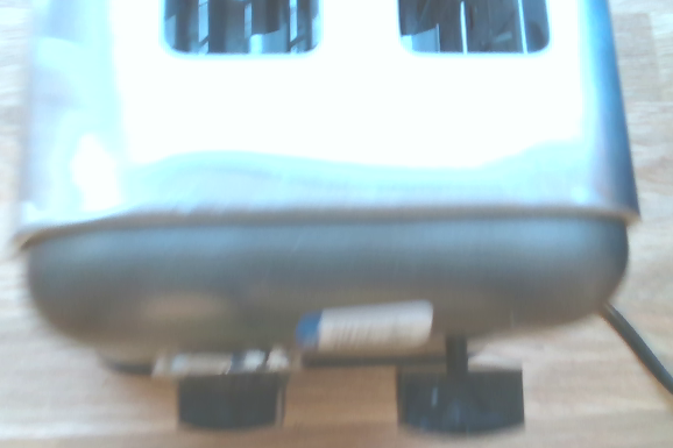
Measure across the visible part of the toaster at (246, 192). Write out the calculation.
Physical span ≈ 14.2 cm
Endpoints: (21, 192), (635, 192)
Span in the image = 635 − 21 = 614 px
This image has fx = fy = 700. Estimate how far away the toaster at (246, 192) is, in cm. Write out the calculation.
Distance from the camera = focal length × physical span / span in the image = 700 × 14.2 / 614 = 16.2 cm
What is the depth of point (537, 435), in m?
0.323
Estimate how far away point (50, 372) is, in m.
0.320
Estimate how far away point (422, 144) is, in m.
0.160
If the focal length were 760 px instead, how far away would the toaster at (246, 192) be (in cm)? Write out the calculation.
Distance from the camera = focal length × physical span / span in the image = 760 × 14.2 / 614 = 17.6 cm
